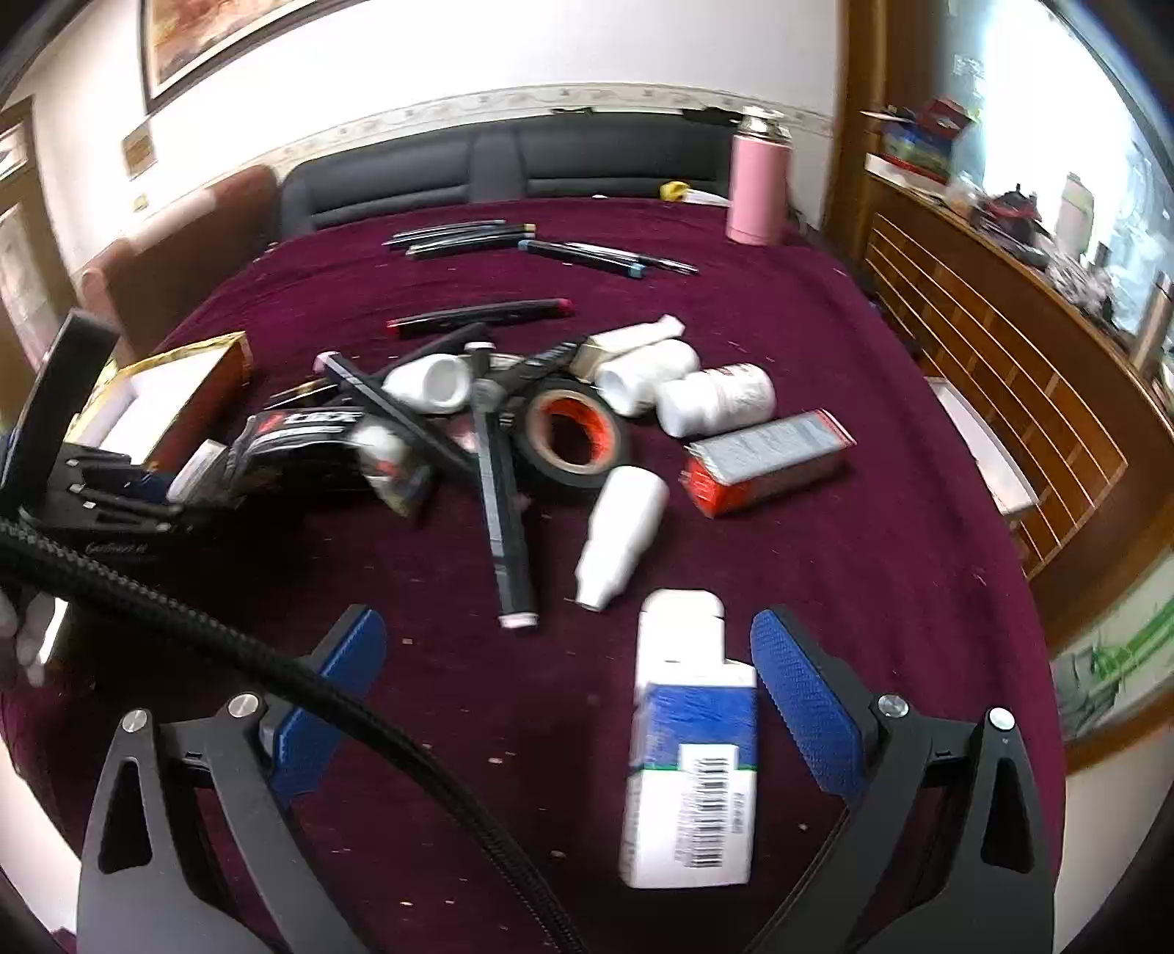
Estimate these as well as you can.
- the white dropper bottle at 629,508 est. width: 0.027 meters
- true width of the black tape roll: 0.064 meters
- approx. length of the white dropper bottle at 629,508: 0.069 meters
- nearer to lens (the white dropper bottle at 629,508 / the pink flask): The white dropper bottle
